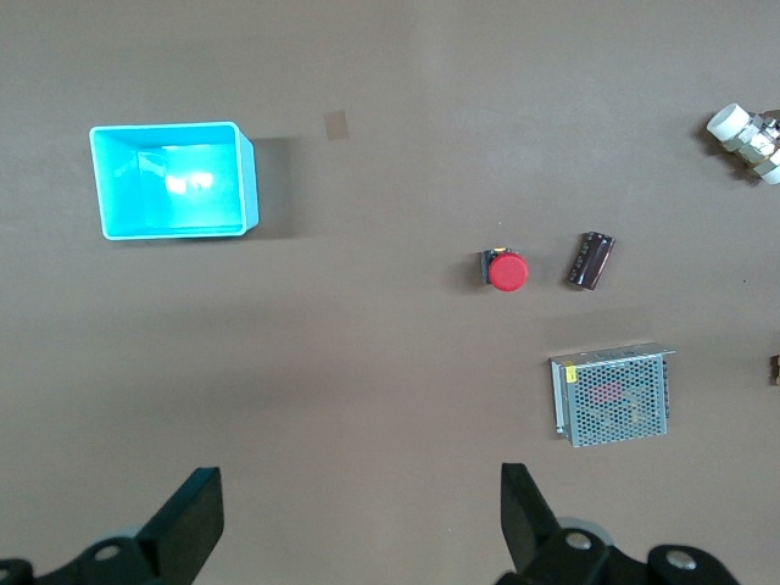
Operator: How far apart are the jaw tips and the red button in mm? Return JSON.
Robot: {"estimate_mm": 342}
